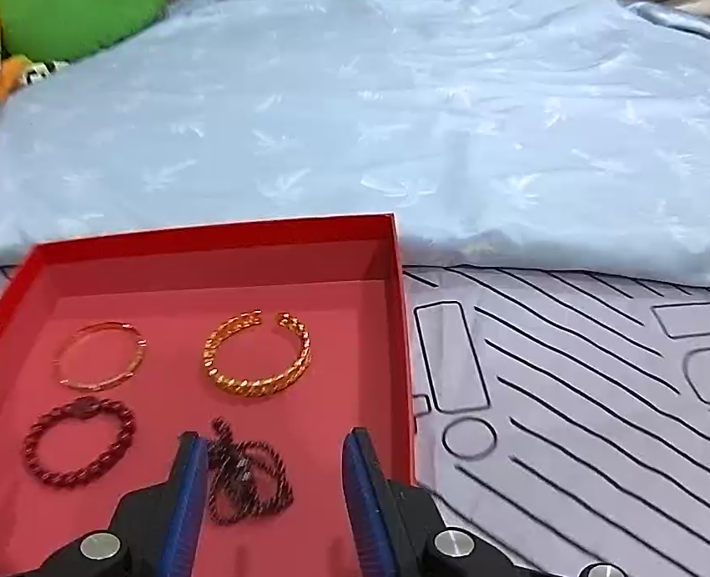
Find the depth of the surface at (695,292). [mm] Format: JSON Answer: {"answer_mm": 299}
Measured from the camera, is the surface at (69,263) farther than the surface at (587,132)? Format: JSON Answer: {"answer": false}
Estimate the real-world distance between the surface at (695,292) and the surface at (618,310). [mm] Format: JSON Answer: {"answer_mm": 74}
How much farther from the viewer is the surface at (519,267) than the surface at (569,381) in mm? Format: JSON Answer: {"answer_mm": 59}
